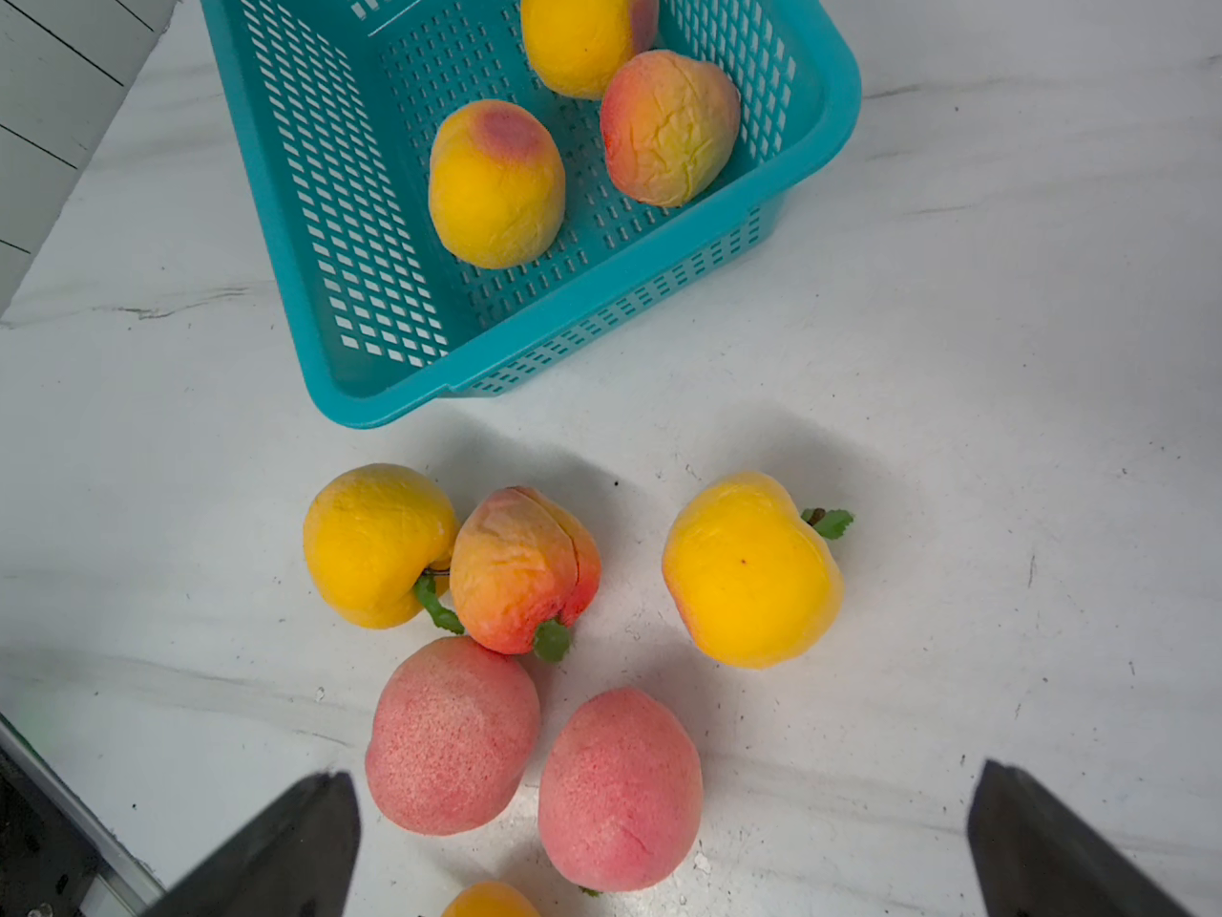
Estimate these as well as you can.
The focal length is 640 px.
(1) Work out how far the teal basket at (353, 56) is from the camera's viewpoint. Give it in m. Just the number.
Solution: 0.447
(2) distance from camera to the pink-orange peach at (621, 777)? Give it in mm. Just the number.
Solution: 258
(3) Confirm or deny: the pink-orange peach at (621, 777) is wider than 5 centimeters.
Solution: Yes
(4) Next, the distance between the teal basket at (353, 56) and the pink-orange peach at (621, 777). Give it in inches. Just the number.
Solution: 18.3
